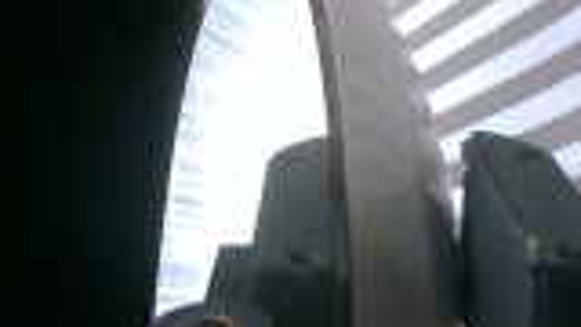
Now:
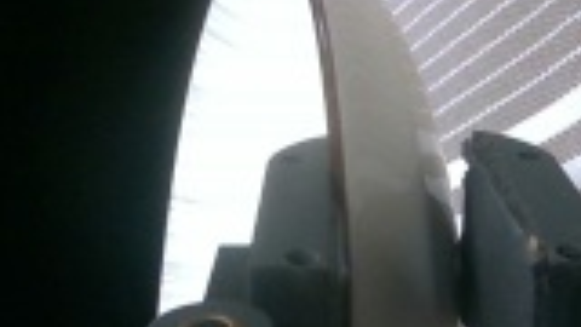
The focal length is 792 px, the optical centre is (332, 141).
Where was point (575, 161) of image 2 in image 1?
out of view
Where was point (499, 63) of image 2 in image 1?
out of view
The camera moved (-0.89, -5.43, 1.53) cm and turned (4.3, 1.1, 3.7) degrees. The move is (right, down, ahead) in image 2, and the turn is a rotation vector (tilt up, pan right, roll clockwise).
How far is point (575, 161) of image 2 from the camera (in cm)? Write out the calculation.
In image 1: out of view, so can't triangulate
Depth by eye ~ 26.5 cm
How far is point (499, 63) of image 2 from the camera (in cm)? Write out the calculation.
In image 1: out of view, so can't triangulate
Depth by eye ~ 30.8 cm
